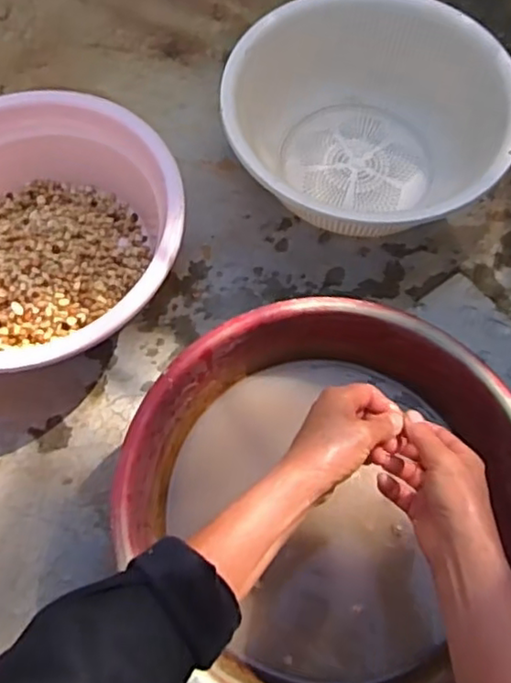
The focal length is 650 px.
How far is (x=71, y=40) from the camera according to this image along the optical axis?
103.5 cm

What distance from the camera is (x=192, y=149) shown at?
942 millimetres

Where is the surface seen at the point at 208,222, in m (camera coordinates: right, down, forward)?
(-0.065, -0.166, 0.892)

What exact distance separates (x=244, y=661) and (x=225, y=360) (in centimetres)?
28.4

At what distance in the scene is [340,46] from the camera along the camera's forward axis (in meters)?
0.90

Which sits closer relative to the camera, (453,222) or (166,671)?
(166,671)

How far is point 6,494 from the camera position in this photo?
0.76 metres

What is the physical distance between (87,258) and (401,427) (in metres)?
0.47

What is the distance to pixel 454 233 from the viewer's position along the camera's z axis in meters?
0.91

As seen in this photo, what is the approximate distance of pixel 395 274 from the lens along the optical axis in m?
0.87

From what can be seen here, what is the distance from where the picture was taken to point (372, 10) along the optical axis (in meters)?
0.86

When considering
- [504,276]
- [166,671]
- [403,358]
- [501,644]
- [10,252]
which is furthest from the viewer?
[504,276]

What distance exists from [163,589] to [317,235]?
1.914 feet

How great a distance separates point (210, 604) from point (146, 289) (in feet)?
1.27

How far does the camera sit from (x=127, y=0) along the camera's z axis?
3.485 ft

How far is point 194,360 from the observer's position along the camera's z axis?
663 millimetres

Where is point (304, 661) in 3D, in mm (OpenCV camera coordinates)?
(45, 294, 620)

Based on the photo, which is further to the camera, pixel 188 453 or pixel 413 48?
pixel 413 48

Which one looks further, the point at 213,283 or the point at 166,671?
the point at 213,283

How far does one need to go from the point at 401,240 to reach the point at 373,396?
40.7cm

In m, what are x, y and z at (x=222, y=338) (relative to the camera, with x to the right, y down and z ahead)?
(-0.034, -0.004, 0.670)

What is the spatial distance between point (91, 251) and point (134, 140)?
15.1 centimetres

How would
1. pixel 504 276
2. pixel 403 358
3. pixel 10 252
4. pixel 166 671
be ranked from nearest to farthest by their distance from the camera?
pixel 166 671 → pixel 403 358 → pixel 10 252 → pixel 504 276
